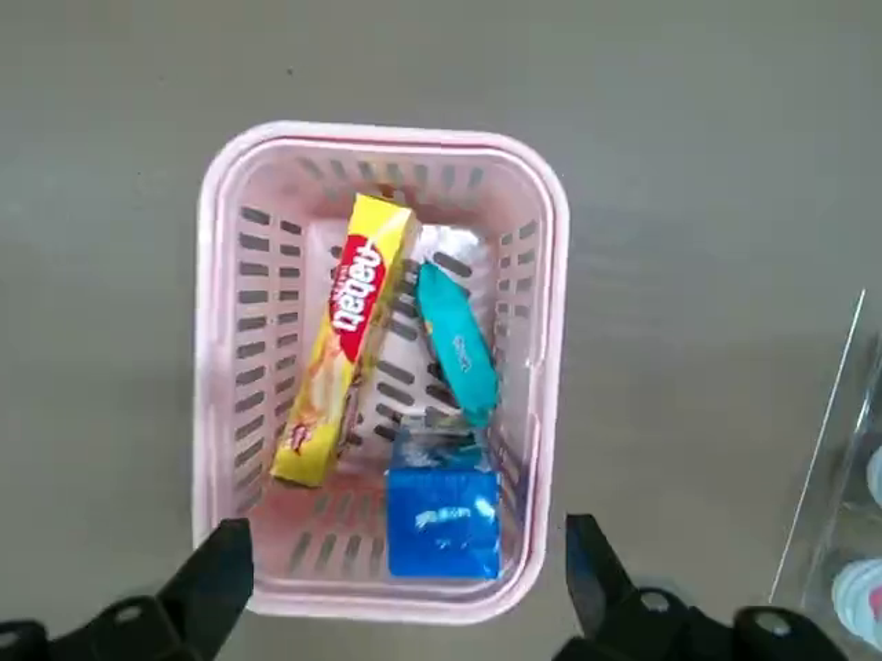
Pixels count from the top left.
Prompt: Do you know how wide the slim teal packet near (458, 343) is?
Response: 37 mm

Prompt: Edge to edge, how wide is the pink basket?
Response: 199 mm

Prompt: How far into the scene is the blue packet near (443, 482), counting from the camera?
Response: 274 mm

Prompt: Tell me the distance between the camera and the slim teal packet near (458, 343).
Response: 400 mm

Prompt: How far into the scene is the yellow snack, counting from the camera?
Response: 345 mm

Prompt: how long is the thing, the slim teal packet near (458, 343)
Response: 128 mm

